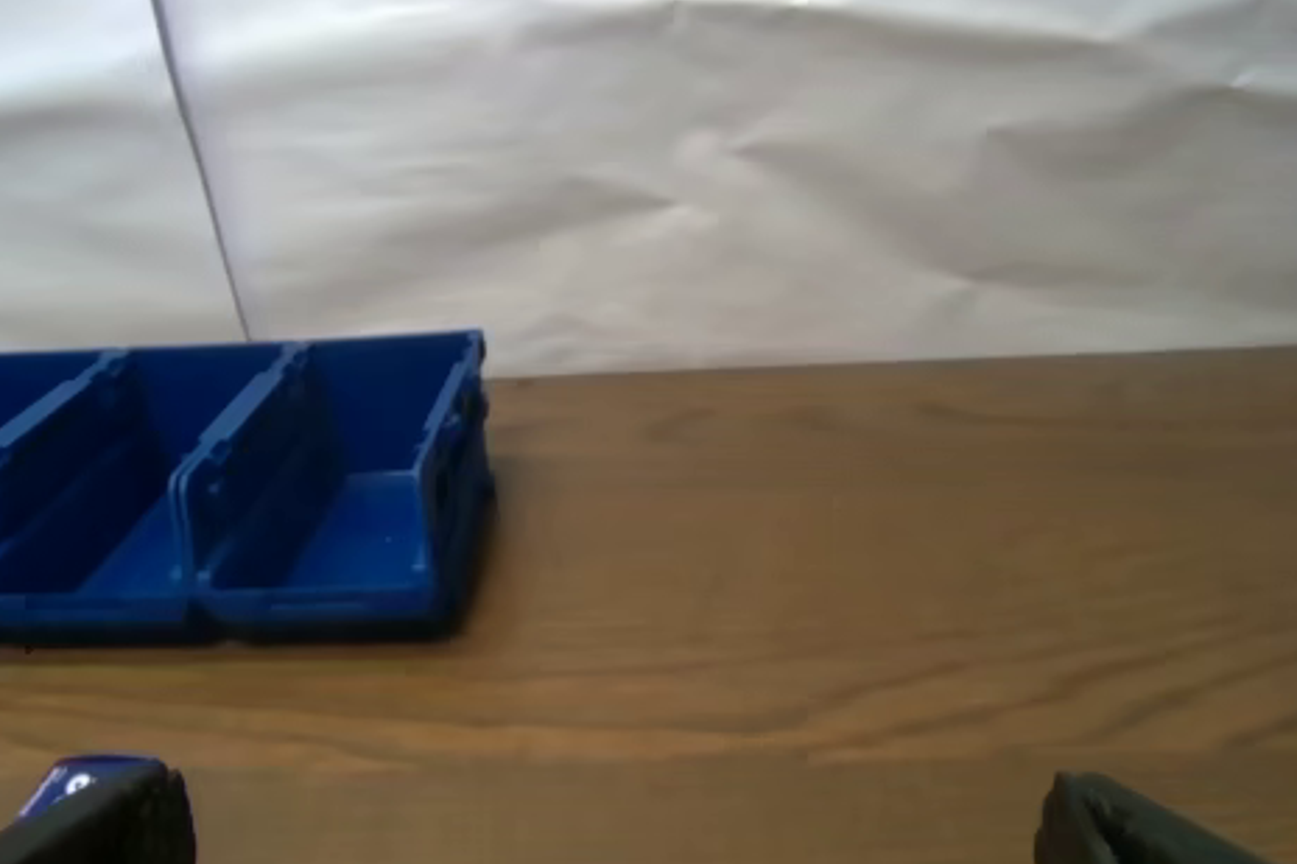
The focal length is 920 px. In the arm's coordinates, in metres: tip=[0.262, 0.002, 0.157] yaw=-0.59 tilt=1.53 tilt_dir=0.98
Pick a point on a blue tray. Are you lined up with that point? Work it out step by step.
Blue tray: pixel (233, 487)
Spot straight below the gripper: below the picture
Error right in the picture ≈ -0.175 m
Error up in the picture ≈ 0.257 m
Picture right, in the arm's axes = (cos(yaw), sin(yaw)) = (cos(-0.59), sin(-0.59)) = (0.831, -0.556)
Picture up, in the arm's axes = (-sin(yaw), cos(yaw)) = (0.556, 0.831)
Move = error right × picture right + error up × picture up = -0.175 × (0.831, -0.556) + 0.257 × (0.556, 0.831) = (-0.003, 0.311) m
Goal = tip + move = (0.262, 0.002) + (-0.003, 0.311) = (0.259, 0.313) m
Distance to move = √((-0.003)² + 0.311²) = 0.311 m
Lined up (within 0.02 m)? 0.311 ≥ 0.02, so no
